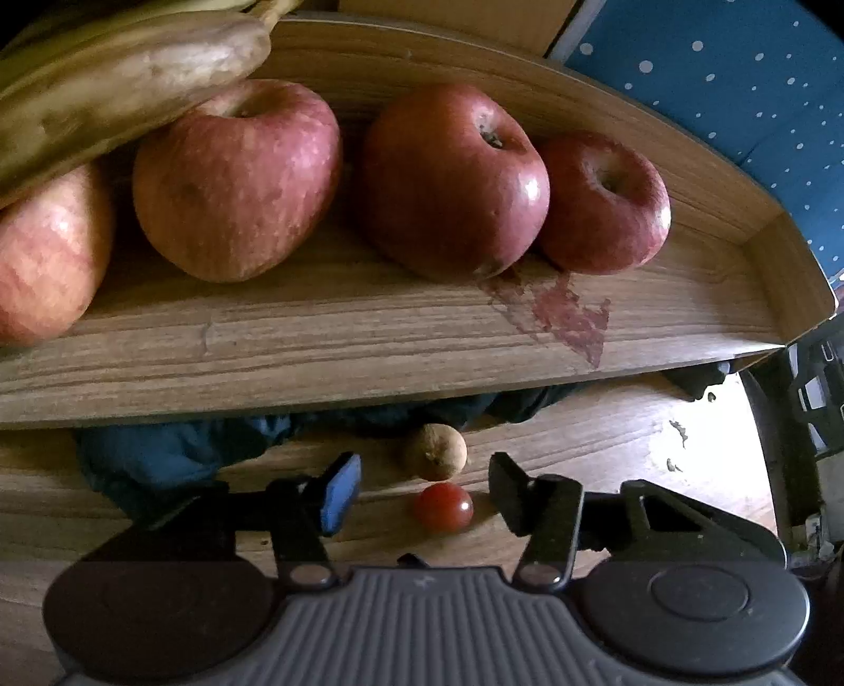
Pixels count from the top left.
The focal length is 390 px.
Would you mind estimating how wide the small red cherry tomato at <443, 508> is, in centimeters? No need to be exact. 3
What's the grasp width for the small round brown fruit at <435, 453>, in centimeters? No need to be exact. 3
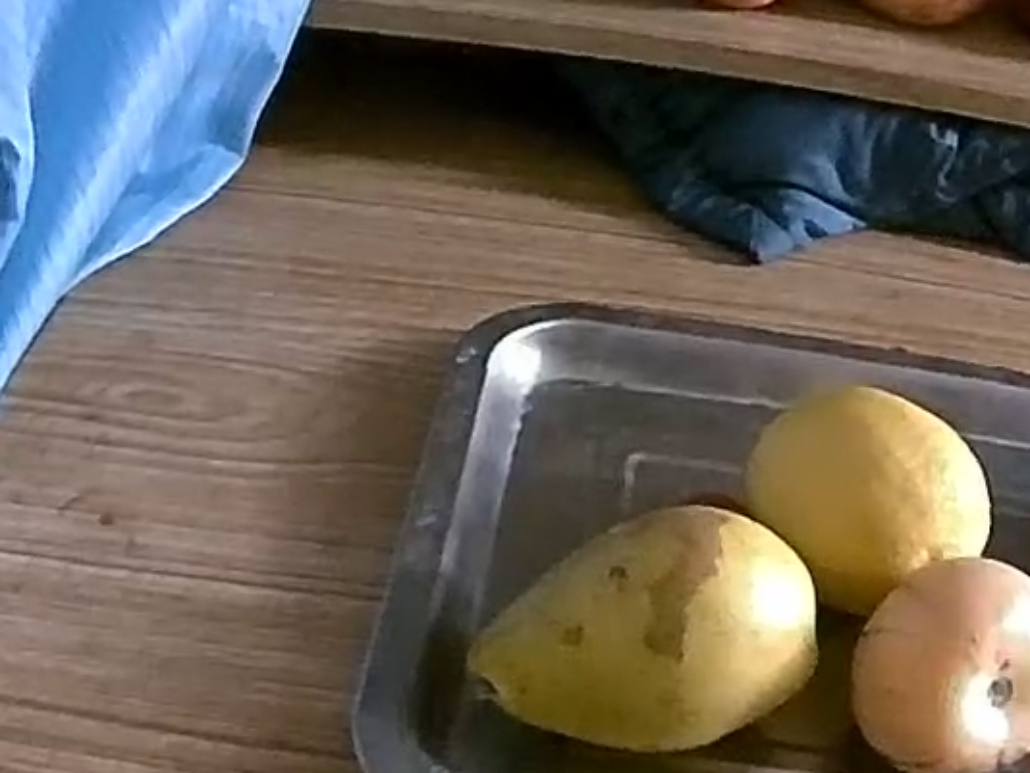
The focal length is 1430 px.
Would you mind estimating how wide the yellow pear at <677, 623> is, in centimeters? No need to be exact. 7
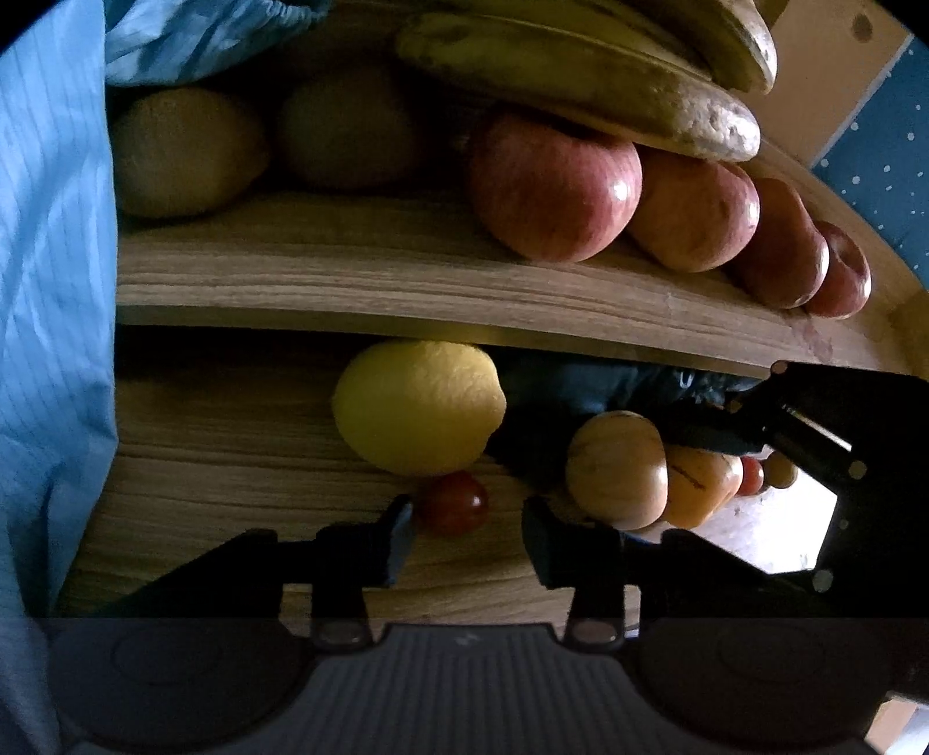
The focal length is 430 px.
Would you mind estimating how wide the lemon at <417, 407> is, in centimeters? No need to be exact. 6
